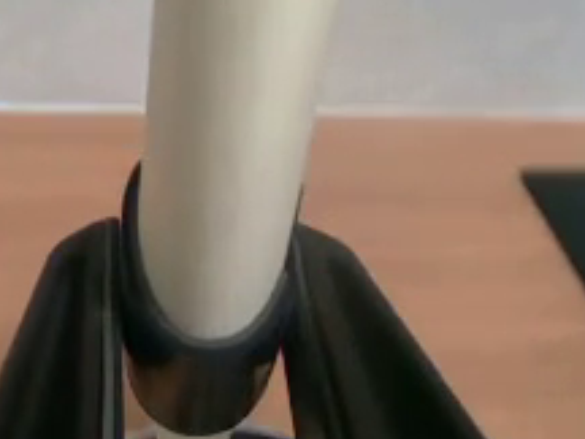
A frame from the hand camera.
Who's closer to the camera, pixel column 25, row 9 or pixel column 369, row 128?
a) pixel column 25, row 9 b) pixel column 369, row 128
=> a
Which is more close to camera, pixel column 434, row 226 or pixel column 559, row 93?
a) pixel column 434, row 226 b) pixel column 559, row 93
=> a
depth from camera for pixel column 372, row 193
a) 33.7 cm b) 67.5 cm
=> b
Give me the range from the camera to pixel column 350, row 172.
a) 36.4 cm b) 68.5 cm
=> b
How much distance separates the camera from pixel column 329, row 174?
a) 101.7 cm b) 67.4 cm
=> b
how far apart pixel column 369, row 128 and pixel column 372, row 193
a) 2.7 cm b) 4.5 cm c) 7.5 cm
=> c
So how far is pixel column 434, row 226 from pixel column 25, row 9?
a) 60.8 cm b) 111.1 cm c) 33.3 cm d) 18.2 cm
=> c
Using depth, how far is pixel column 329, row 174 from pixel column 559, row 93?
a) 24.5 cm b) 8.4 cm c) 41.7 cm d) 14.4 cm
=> a
